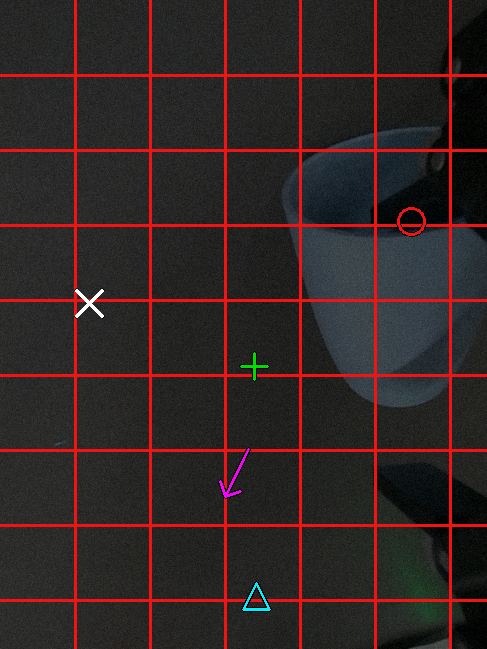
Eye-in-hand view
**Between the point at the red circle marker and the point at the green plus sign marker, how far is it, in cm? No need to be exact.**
The point at the green plus sign marker and the point at the red circle marker sit about 12 cm from each other.

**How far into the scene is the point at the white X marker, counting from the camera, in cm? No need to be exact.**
The point at the white X marker has a depth from the camera of 20 cm.

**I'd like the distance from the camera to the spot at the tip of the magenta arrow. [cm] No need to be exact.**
The spot at the tip of the magenta arrow appears at a camera distance of 30 cm.

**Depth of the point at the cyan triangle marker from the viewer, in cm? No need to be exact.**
Along the camera's viewing axis, the point at the cyan triangle marker is 39 cm out.

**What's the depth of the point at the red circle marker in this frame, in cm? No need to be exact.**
The depth of the point at the red circle marker is 14 cm.

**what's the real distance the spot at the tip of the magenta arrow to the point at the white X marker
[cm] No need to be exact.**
The direct distance between the spot at the tip of the magenta arrow and the point at the white X marker works out to 18 cm.

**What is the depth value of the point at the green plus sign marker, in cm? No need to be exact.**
The camera's distance to the point at the green plus sign marker comes out to 24 cm.

